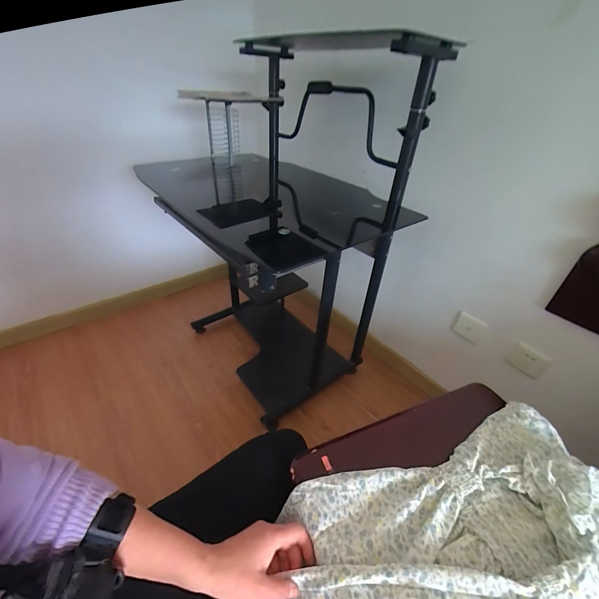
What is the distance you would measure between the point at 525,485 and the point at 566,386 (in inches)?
25.11

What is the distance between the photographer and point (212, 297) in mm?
1727

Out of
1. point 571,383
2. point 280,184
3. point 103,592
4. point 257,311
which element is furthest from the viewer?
point 257,311

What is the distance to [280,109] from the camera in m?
1.32

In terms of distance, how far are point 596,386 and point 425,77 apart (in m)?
0.92

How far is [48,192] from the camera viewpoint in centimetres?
108.4

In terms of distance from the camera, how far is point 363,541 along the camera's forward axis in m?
0.37

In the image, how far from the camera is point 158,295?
73.16 inches

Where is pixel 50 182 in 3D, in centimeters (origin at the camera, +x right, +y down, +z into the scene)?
(-88.4, -41.5, 106.7)

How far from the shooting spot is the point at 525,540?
0.38 meters

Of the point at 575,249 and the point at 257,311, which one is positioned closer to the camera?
the point at 575,249

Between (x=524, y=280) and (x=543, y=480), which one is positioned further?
(x=524, y=280)

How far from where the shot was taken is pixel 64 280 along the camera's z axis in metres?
1.31

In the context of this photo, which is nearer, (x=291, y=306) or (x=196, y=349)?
(x=196, y=349)

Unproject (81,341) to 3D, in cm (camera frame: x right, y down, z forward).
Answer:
(-106.8, 20.6, 147.4)

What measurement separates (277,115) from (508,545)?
4.933 feet

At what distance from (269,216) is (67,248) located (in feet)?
2.77

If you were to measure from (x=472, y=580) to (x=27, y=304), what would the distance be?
169.6 centimetres

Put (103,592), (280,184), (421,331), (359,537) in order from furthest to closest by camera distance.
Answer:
(280,184) → (421,331) → (359,537) → (103,592)

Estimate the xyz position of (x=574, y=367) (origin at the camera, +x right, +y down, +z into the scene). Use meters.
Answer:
(0.773, 0.192, 0.845)

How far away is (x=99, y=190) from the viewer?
3.528 feet

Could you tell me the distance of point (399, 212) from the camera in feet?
2.99

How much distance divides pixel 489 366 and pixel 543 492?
704 millimetres
